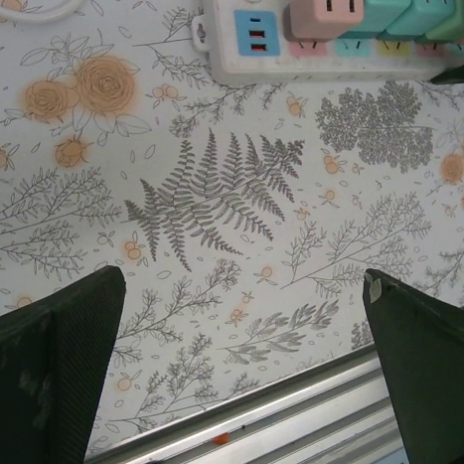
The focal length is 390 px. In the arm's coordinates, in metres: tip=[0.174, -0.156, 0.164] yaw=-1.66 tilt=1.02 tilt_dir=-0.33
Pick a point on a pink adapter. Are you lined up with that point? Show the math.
Pink adapter: pixel (327, 7)
Where the gripper would land, going straight down: (171, 270)
Error right in the picture ~ 0.087 m
Error up in the picture ~ 0.179 m
Picture right, in the arm's axes = (cos(yaw), sin(yaw)) = (cos(-1.66), sin(-1.66)) = (-0.089, -0.996)
Picture up, in the arm's axes = (-sin(yaw), cos(yaw)) = (0.996, -0.089)
Move = error right * picture right + error up * picture up = 0.087 * (-0.089, -0.996) + 0.179 * (0.996, -0.089) = (0.171, -0.103) m
Target = tip + move = (0.174, -0.156) + (0.171, -0.103) = (0.345, -0.259) m
Length of the move = sqrt(0.171**2 + (-0.103)**2) = 0.200 m
Lined up (within 0.02 m)? 0.200 >= 0.02, so no
